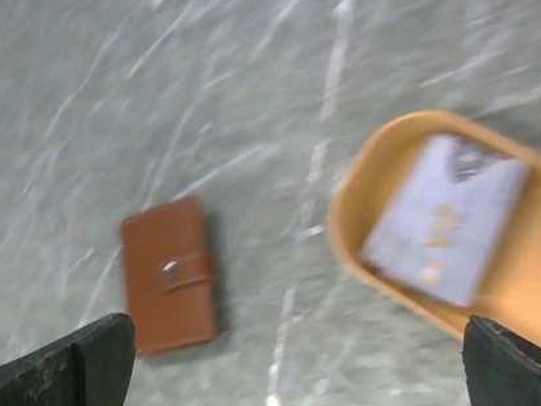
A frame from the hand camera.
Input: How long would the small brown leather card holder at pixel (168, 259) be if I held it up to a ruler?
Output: 105 millimetres
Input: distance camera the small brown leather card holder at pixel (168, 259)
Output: 406 millimetres
